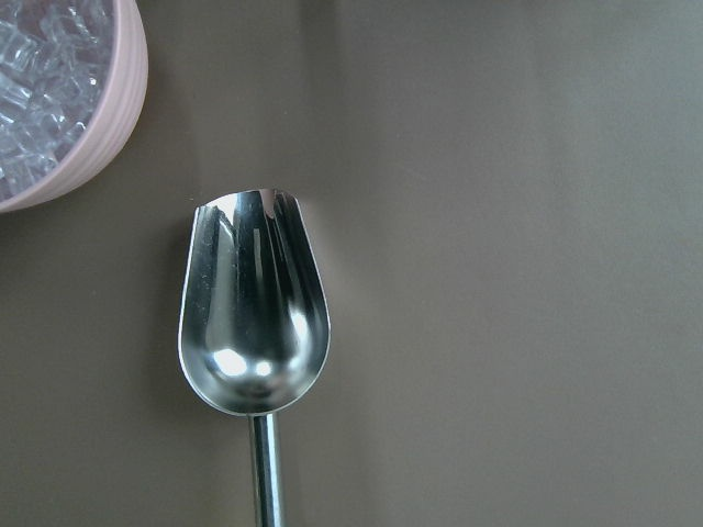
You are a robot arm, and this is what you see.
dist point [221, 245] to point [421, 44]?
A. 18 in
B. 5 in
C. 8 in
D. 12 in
C.
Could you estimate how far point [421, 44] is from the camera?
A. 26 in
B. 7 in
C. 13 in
C.
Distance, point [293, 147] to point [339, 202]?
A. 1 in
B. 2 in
B.
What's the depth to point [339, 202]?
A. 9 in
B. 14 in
B.
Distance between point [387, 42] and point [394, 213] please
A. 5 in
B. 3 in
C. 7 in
A.
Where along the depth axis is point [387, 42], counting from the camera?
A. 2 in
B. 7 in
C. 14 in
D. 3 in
C.
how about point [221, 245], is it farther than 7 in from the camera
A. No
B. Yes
B.
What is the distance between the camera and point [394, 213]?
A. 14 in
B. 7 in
A.
